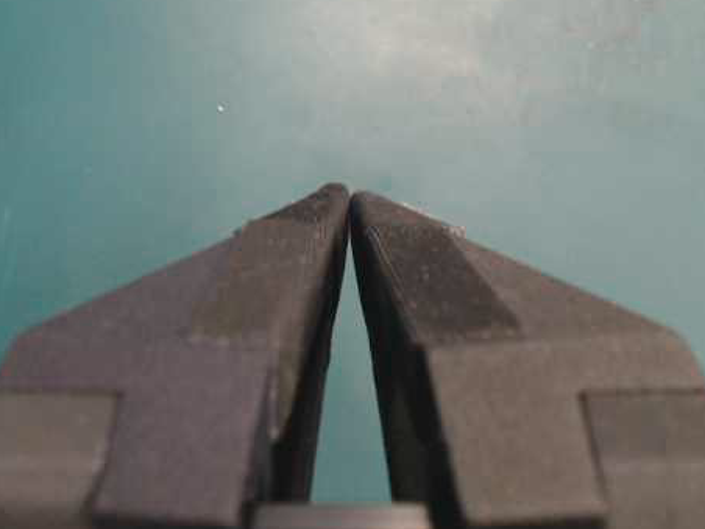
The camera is 177 mm above the tabletop.
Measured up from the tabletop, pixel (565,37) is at 0 mm.
